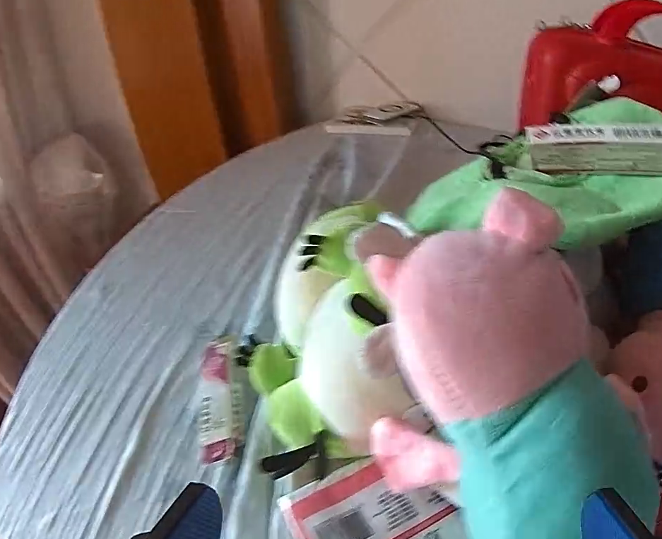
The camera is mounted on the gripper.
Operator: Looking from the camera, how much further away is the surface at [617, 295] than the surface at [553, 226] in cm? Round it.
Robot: 8 cm
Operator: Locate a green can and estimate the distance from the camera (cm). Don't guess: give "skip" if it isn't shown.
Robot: skip
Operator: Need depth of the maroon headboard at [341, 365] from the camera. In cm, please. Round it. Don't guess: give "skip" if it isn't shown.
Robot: skip
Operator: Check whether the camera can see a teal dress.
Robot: yes
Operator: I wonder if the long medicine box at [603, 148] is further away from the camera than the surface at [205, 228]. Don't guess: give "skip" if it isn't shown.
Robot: no
